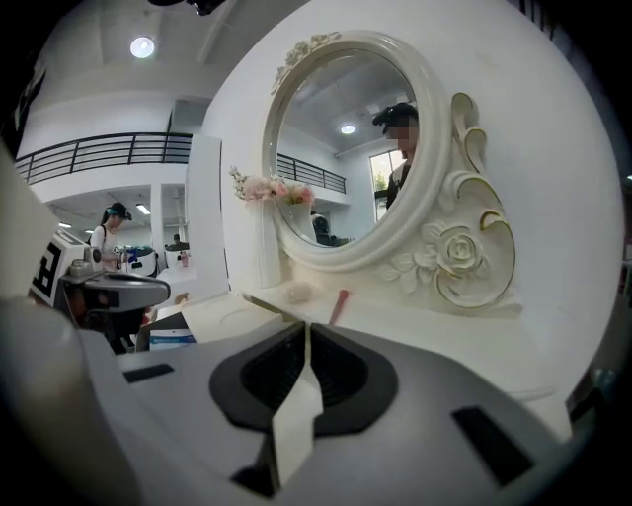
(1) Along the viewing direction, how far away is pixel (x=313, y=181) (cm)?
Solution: Close to 419.5 cm.
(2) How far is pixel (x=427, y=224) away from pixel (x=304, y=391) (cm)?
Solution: Just about 29.8 cm.
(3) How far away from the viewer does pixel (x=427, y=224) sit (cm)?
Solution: About 17.8 cm from the camera.
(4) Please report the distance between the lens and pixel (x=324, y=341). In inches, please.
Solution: About 3.3 in from the camera.
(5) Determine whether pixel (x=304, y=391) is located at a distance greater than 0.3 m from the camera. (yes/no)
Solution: No
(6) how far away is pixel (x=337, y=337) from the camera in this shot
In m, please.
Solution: 0.083 m or so.
